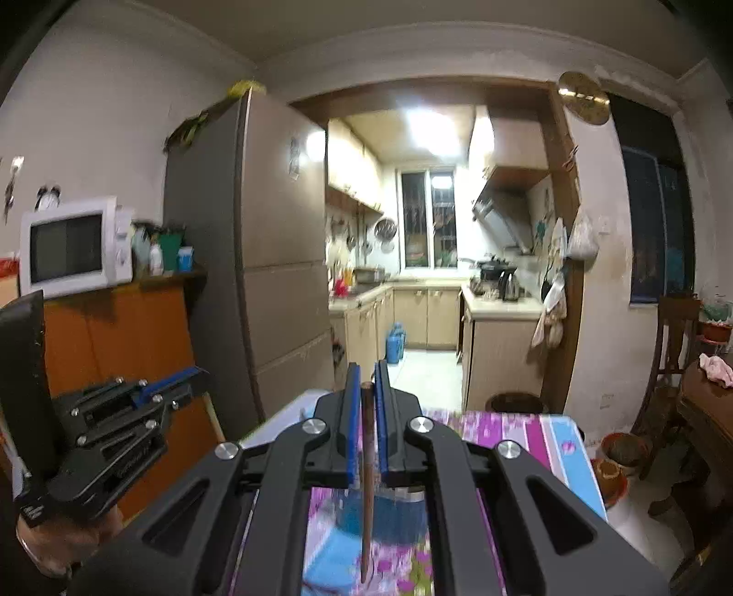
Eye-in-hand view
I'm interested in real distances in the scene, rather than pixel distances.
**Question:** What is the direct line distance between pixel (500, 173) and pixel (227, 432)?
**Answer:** About 2.103 m.

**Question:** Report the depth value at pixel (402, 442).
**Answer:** About 0.076 m.

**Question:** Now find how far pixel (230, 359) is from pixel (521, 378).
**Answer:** About 1.638 m.

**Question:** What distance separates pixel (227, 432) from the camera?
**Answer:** About 1.055 m.

